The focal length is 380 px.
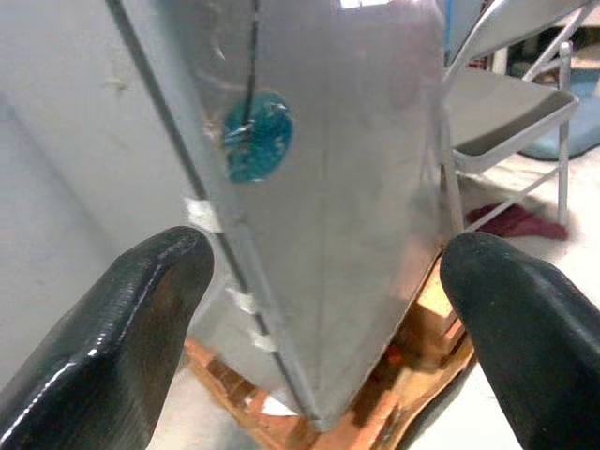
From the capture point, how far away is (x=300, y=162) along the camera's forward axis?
364mm

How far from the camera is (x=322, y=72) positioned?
352mm

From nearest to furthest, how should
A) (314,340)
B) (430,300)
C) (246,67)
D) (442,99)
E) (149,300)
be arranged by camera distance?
(149,300)
(246,67)
(314,340)
(442,99)
(430,300)

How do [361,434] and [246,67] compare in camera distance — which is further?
[361,434]

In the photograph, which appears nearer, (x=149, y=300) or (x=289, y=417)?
(x=149, y=300)

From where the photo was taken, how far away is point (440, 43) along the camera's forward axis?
0.57 metres

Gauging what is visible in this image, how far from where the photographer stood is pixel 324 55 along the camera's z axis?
349 mm

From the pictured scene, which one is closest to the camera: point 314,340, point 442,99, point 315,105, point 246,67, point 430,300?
point 246,67

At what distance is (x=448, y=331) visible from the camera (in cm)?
78.5

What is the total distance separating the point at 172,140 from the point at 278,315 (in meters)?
0.21

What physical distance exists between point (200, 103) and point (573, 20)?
3.002 feet

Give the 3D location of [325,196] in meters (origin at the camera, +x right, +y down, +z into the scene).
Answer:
(0.025, -0.031, 0.416)

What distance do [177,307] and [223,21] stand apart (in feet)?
0.78

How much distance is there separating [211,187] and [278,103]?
89mm

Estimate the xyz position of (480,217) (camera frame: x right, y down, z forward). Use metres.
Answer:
(0.571, -0.027, 1.230)

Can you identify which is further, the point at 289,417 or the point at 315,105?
the point at 289,417

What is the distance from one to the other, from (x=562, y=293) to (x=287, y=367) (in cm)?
47.4

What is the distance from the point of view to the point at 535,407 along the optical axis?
0.222ft

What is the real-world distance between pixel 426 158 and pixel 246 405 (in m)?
0.56

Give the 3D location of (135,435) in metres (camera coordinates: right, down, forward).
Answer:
(-0.029, 0.036, 0.065)

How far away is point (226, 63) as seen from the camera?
10.56 inches

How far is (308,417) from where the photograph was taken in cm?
59.4

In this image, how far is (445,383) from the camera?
77.5 centimetres
